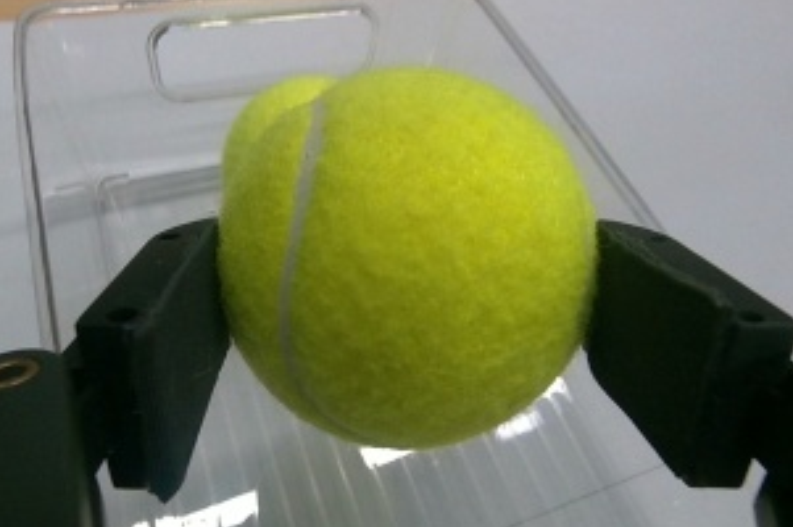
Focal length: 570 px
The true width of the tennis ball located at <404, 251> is 0.063 m.
